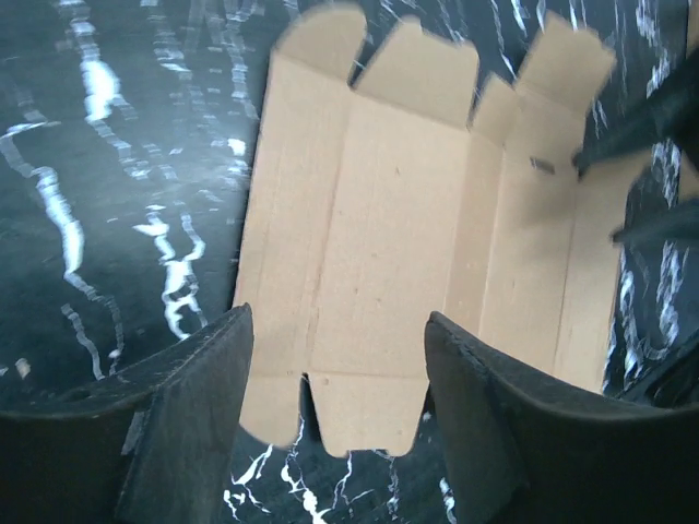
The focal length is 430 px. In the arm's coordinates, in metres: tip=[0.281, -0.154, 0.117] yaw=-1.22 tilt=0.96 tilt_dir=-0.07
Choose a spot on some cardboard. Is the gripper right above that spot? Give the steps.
Cardboard: at (394, 212)
Going straight down, the gripper lands at: (247, 294)
Gap right in the picture ≈ 0.097 m
Gap up in the picture ≈ 0.050 m
Picture right, in the arm's axes = (cos(yaw), sin(yaw)) = (cos(-1.22), sin(-1.22)) = (0.344, -0.939)
Picture up, in the arm's axes = (-sin(yaw), cos(yaw)) = (0.939, 0.344)
Move = gap right × picture right + gap up × picture up = 0.097 × (0.344, -0.939) + 0.050 × (0.939, 0.344) = (0.080, -0.074) m
Goal = tip + move = (0.281, -0.154) + (0.080, -0.074) = (0.361, -0.228) m
Length of the move = √(0.080² + (-0.074)²) = 0.109 m
Lined up (within 0.02 m)? 0.109 ≥ 0.02, so no
